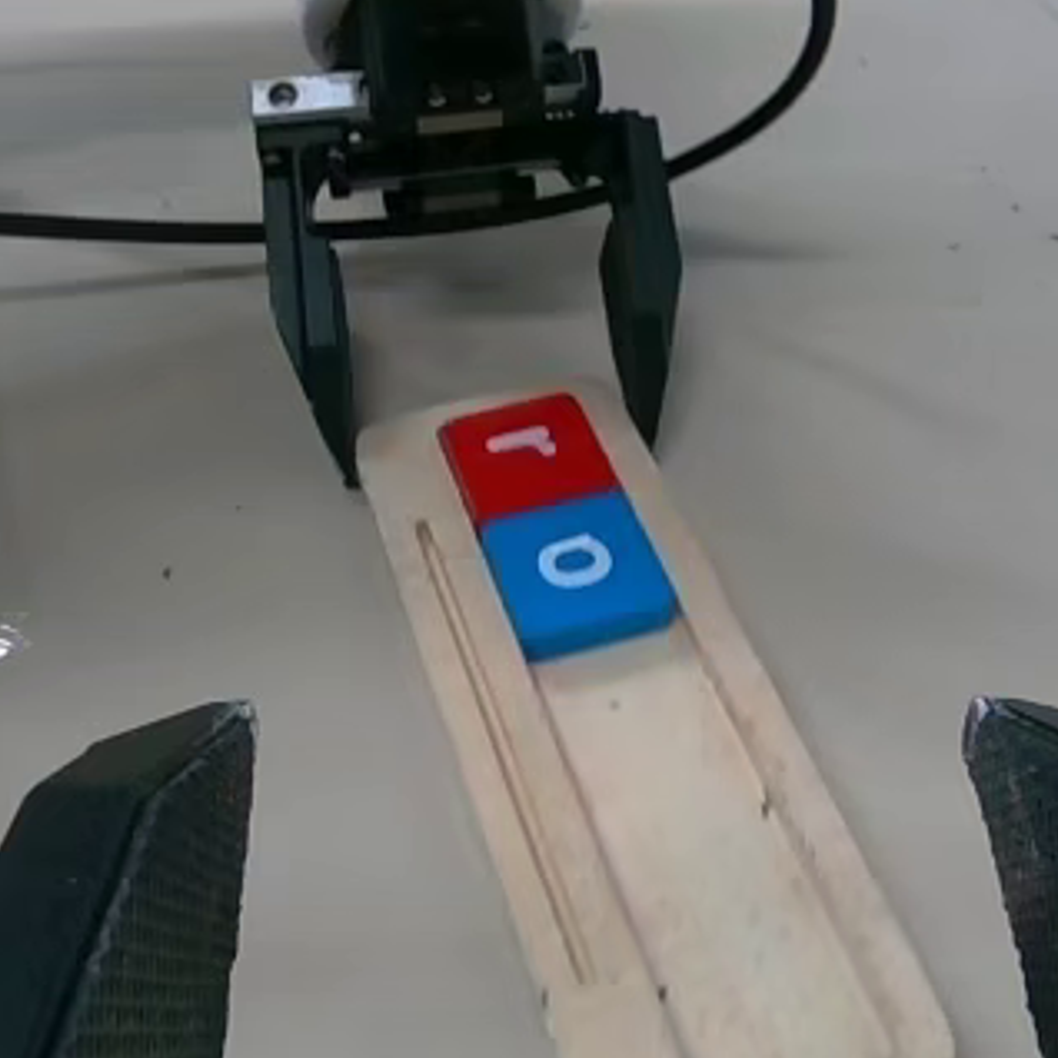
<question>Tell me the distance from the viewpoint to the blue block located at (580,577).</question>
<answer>From the lens, the blue block located at (580,577) is about 10.2 inches away.</answer>
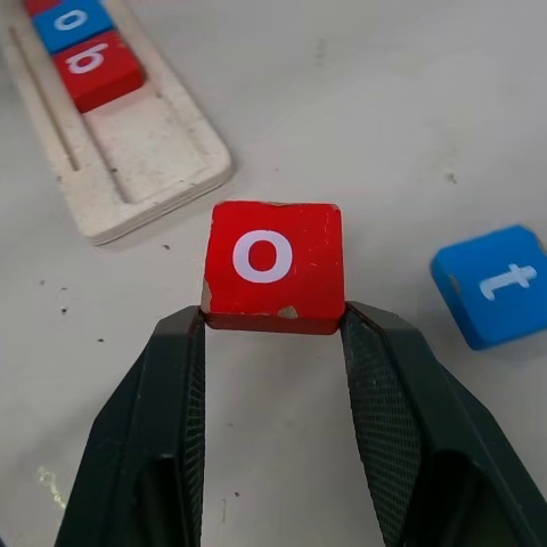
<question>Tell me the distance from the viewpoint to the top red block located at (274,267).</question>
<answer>From the lens, the top red block located at (274,267) is about 3.9 inches away.</answer>
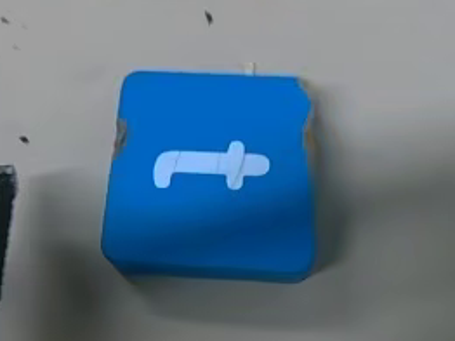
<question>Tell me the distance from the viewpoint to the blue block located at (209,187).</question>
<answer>From the lens, the blue block located at (209,187) is about 4.2 inches away.</answer>
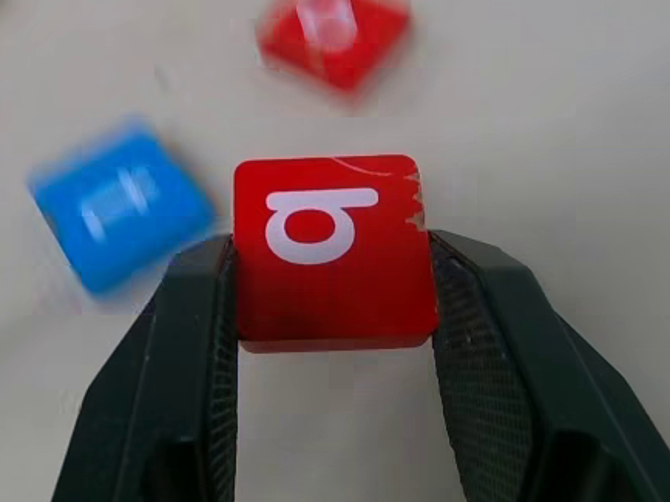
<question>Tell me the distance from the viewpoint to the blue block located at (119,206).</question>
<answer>From the lens, the blue block located at (119,206) is about 5.2 inches away.</answer>
